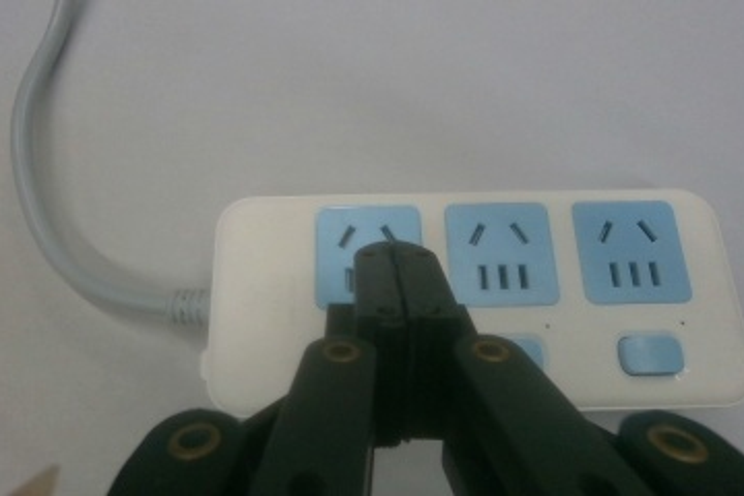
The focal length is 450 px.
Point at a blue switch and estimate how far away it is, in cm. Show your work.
Position in the image: (652, 352)
Endpoints: (618, 354), (683, 354)
Size in pixels = 683 − 618 = 65 px
Physical size ≈ 1.9 cm
Distance from the camera = focal length × physical size ÷ size in pixels = 450 × 1.9 ÷ 65 = 13.2 cm
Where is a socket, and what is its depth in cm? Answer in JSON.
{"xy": [342, 257], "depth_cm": 14.3}
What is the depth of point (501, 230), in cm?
14.5
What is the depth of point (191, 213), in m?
0.179
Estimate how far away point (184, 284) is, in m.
0.171
